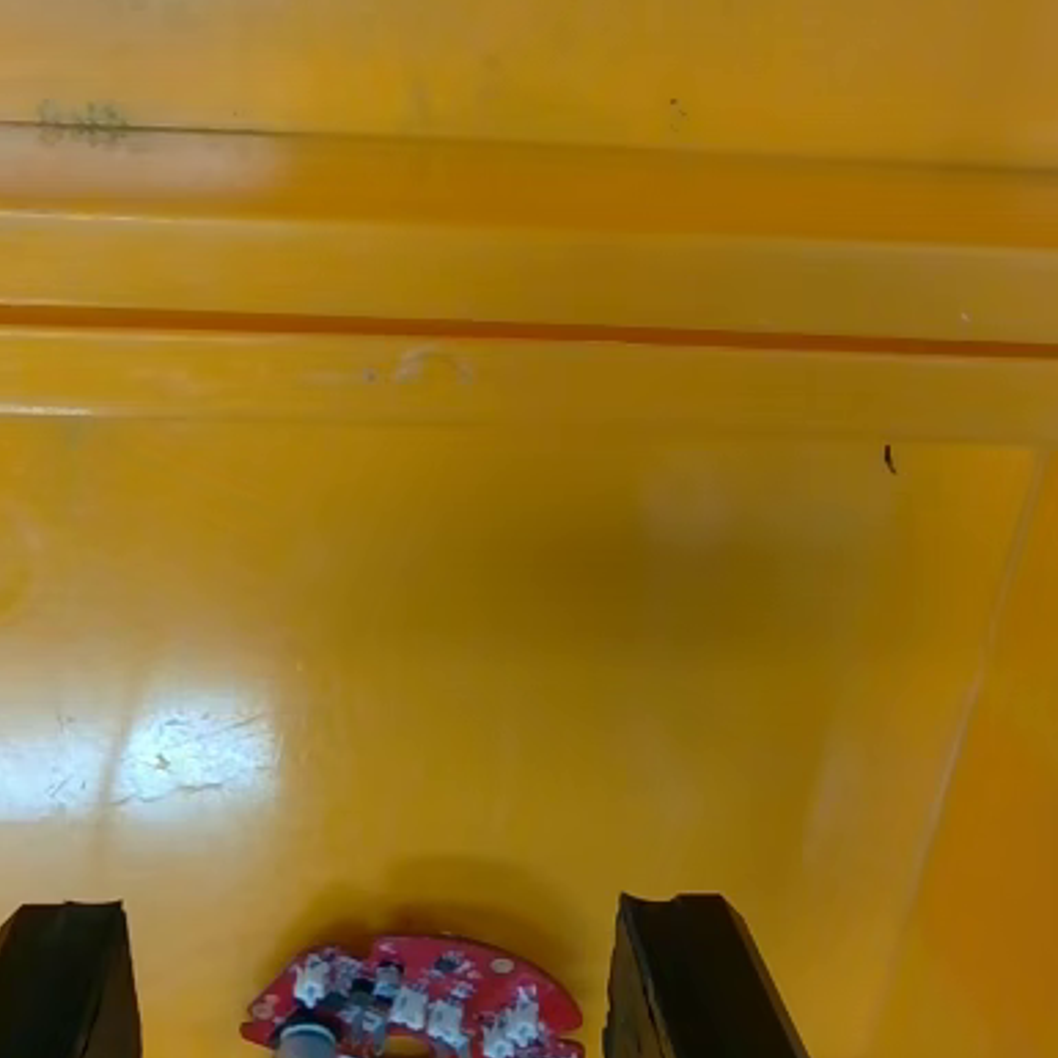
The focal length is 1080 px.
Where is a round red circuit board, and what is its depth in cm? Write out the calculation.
Pixel: (394, 1020)
Endpoints: (243, 1024), (567, 1033)
Apparent span = √((567 - 243)² + (1033 - 1024)²) = 324 px
Actual span ≈ 9.1 cm
Depth = focal length · actual span / apparent span = 1080 · 9.1 / 324 = 30.3 cm
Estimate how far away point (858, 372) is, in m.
0.173
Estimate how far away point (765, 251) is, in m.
0.166
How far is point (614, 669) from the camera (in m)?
0.269
